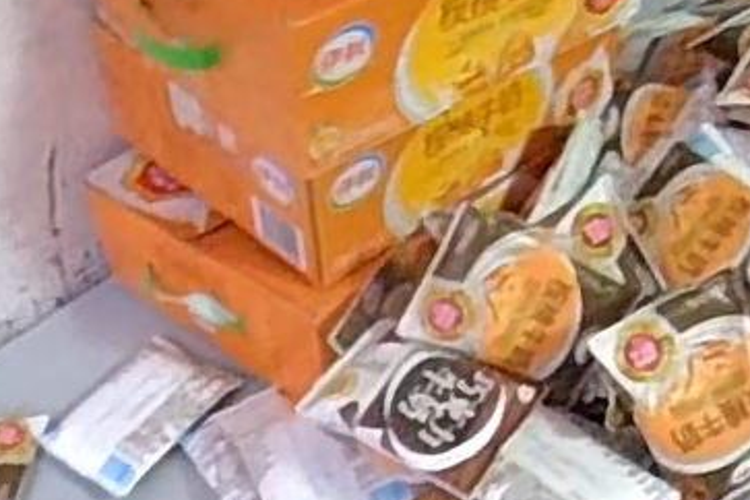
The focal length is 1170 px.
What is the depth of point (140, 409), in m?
0.884
